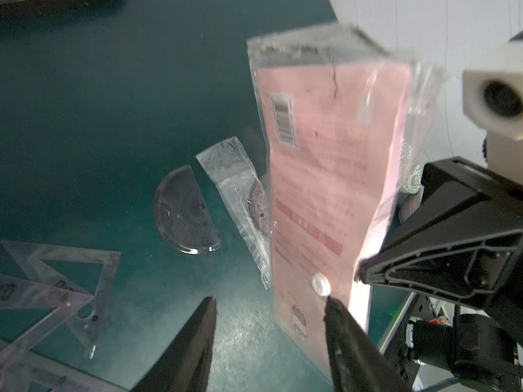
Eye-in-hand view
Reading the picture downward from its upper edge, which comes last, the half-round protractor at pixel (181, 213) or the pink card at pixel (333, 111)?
The half-round protractor.
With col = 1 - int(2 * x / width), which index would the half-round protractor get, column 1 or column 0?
Column 1.
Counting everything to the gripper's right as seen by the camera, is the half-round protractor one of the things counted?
No.
